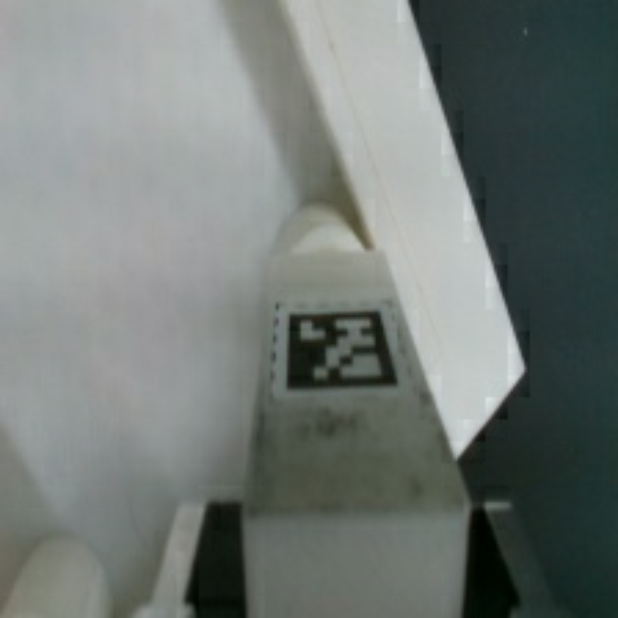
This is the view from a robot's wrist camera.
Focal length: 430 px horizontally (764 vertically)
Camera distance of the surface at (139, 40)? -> 137 mm
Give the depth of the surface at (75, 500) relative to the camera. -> 158 mm
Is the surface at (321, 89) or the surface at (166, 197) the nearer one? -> the surface at (321, 89)
